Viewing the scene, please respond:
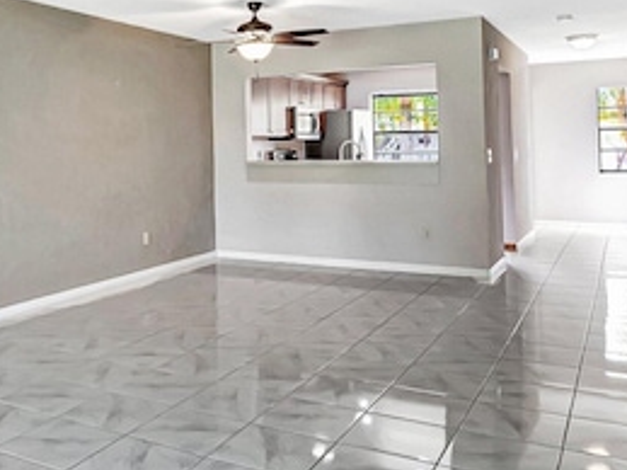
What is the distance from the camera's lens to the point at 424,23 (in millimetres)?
7134

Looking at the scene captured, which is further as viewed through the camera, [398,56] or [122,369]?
[398,56]

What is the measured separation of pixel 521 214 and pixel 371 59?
11.0 feet

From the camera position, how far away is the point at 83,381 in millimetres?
3967

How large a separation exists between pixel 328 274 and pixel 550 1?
298 centimetres

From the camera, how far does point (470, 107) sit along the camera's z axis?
23.3 feet

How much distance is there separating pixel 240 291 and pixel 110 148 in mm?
1682

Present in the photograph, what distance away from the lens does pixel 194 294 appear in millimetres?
6317

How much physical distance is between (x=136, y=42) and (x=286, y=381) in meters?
3.89

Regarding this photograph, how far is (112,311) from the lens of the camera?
559 cm

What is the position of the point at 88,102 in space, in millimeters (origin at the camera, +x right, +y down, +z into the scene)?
(-1906, -1114, 6044)

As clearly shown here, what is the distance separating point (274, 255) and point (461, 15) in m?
2.96

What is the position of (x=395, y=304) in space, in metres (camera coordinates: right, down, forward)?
(0.57, 0.50, 6.11)

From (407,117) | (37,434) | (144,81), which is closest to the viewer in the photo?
(37,434)

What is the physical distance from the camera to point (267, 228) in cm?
799

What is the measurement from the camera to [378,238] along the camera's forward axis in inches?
300

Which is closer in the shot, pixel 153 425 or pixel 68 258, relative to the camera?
pixel 153 425

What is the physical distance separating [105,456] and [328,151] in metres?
6.36

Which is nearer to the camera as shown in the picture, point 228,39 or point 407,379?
point 407,379

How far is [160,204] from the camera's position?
716 cm

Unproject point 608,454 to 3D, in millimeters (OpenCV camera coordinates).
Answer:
(1110, 840, 3439)

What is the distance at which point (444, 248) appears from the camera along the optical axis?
7.41 meters

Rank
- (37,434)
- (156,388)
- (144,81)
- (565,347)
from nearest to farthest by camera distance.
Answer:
(37,434)
(156,388)
(565,347)
(144,81)
